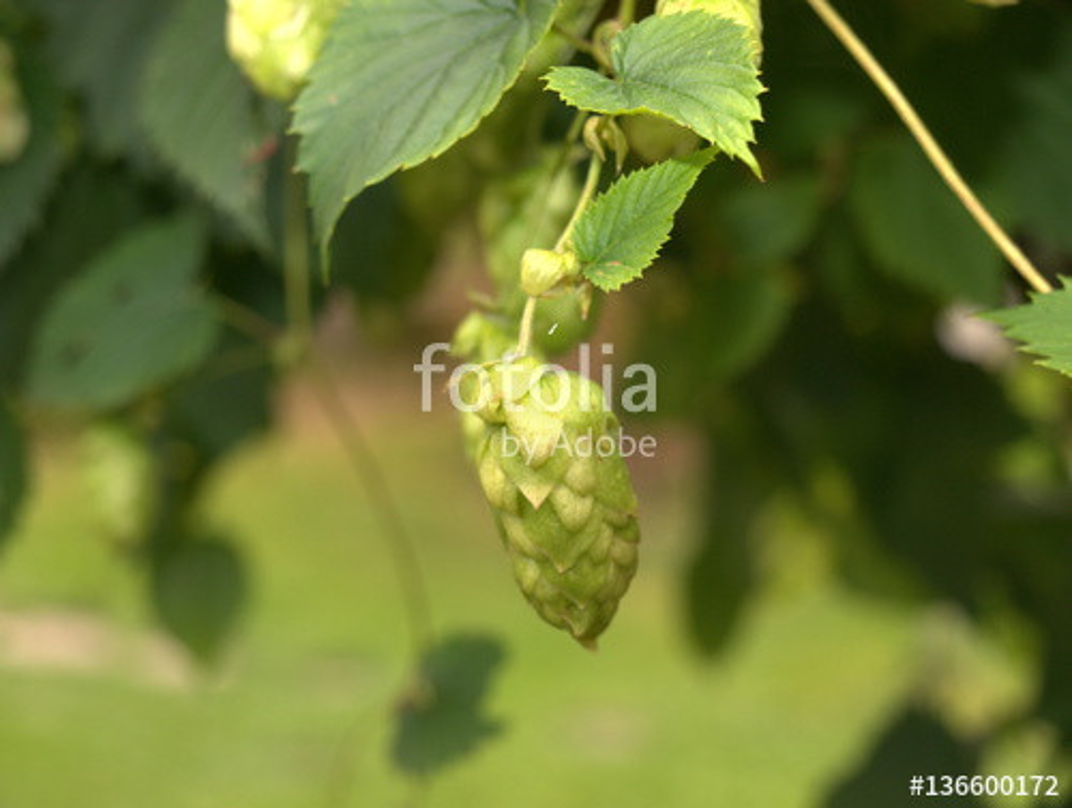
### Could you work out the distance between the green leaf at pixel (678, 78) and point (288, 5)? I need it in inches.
3.1

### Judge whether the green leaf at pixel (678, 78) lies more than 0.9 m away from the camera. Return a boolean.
false

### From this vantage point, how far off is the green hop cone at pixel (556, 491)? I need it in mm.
379

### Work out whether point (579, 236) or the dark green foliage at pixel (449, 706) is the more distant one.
dark green foliage at pixel (449, 706)

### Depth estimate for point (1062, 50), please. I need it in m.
0.561

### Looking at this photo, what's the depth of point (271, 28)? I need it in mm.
420

